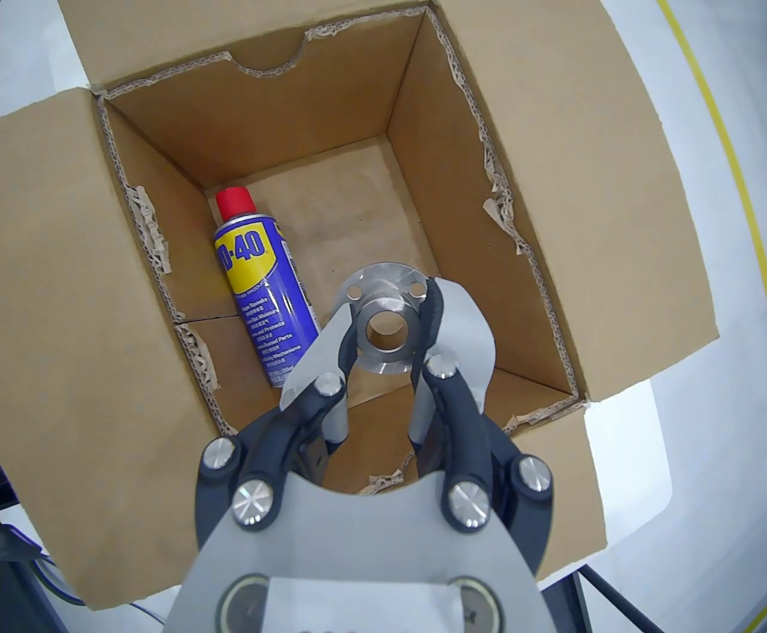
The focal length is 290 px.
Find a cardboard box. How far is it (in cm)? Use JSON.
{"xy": [491, 145], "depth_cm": 18.8}
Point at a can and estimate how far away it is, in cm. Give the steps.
Pixel: (275, 309)
Edge pixels: (234, 295), (296, 270)
Span in the image = √((296 − 234)² + (295 − 270)²) = 67 px
Physical span ≈ 6.0 cm
Distance from the camera = focal length × physical span / span in the image = 290 × 6.0 / 67 = 26.0 cm
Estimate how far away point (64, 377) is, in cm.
14.9
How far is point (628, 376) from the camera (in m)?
0.193
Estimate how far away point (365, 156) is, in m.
0.325
